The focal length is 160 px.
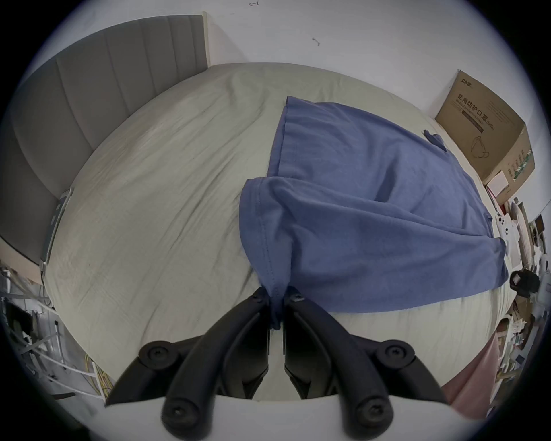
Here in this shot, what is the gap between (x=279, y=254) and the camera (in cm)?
12.4

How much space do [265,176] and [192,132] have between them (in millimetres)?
155

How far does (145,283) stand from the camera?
0.106 m

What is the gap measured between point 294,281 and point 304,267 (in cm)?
1.4

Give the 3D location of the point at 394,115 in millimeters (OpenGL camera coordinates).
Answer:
(370, 331, -348)

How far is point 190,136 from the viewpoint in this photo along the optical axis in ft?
0.669

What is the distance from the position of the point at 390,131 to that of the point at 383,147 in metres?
0.092

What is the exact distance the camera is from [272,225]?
0.134 metres

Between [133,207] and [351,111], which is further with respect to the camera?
[351,111]

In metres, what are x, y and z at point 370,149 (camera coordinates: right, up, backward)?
(0.148, 0.111, -0.210)

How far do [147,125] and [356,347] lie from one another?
43.8 centimetres

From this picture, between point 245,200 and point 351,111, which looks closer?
point 245,200

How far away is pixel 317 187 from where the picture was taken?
0.521 feet

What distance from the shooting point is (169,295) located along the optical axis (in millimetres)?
105

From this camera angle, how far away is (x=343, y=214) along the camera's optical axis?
0.142 metres

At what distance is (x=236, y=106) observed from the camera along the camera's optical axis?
10.06 inches

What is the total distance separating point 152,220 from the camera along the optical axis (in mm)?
135

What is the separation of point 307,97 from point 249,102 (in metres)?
0.141

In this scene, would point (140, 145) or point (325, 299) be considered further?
point (140, 145)

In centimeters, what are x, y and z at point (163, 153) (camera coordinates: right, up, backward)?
(-16.0, 9.7, -18.5)

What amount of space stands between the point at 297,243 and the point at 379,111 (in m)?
0.479

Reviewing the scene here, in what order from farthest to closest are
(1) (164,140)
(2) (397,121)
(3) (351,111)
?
(2) (397,121) → (3) (351,111) → (1) (164,140)

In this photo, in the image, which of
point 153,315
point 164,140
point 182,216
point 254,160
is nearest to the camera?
point 153,315
